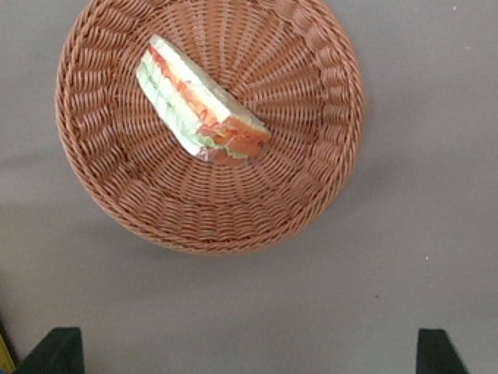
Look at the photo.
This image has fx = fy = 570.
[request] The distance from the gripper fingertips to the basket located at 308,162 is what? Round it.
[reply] 17 in.
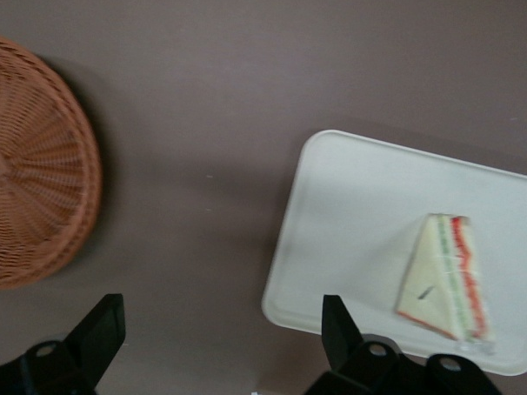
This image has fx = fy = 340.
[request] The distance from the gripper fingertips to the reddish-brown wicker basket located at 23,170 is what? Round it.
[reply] 15 in.
